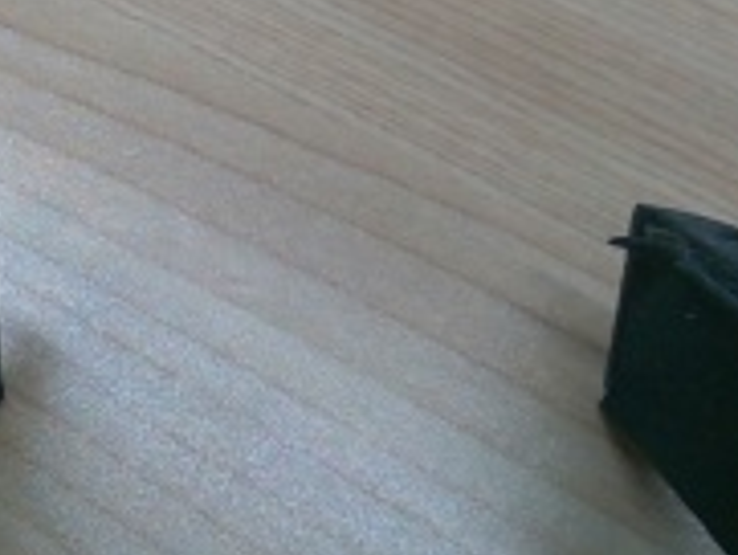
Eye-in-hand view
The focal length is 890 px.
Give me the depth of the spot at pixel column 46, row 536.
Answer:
About 9.5 cm.
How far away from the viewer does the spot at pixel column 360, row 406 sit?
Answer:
About 10.6 cm.
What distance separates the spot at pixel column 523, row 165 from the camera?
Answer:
About 12.2 cm.
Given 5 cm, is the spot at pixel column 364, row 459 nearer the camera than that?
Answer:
Nope.
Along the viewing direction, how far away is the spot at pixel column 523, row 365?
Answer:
About 11.0 cm.
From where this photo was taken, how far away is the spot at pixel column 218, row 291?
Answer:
About 10.9 cm.
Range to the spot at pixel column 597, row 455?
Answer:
About 10.7 cm.
